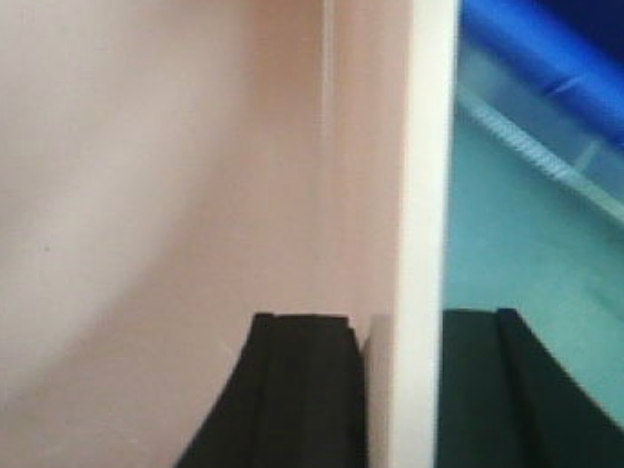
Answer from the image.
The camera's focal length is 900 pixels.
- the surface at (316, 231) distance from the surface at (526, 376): 11.7 cm
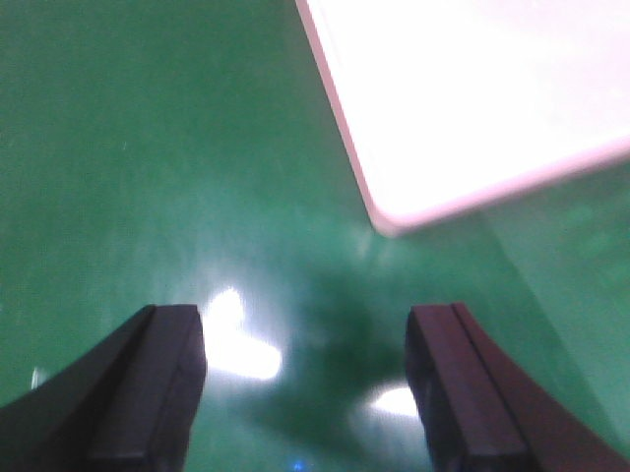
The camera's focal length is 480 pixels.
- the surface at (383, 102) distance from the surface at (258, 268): 14.7 cm
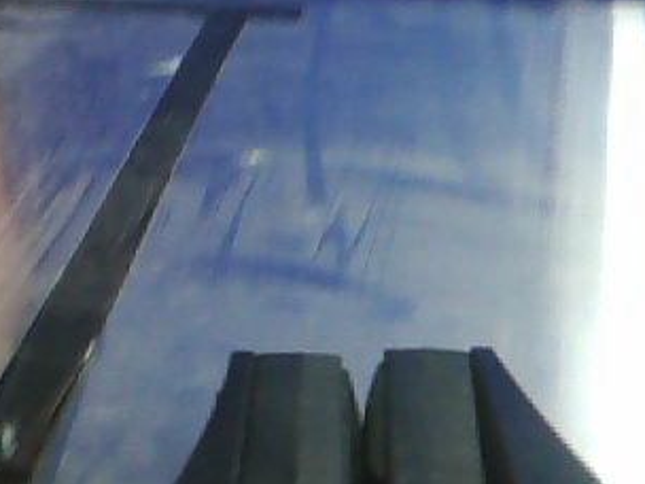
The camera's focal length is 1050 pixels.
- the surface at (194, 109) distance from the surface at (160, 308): 11.2 cm
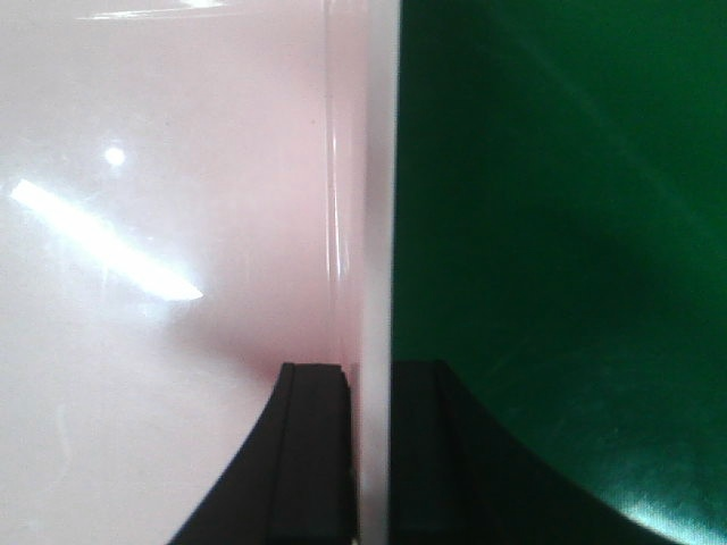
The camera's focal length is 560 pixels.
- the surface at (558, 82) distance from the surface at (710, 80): 5.2 cm
